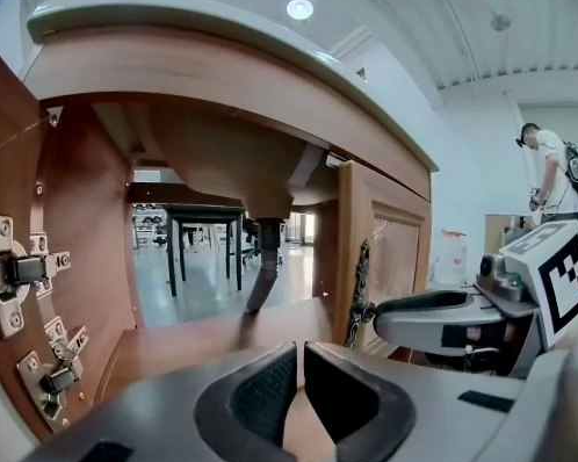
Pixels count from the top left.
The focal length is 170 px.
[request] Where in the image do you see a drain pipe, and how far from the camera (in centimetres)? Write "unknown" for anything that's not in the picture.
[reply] column 266, row 268, 31 centimetres
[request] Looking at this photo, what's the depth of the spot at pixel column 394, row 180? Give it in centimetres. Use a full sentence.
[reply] From where the picture was taken, the spot at pixel column 394, row 180 is about 23 centimetres away.
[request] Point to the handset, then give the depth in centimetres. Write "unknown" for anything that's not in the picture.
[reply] unknown
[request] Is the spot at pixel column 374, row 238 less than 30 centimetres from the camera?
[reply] Yes.
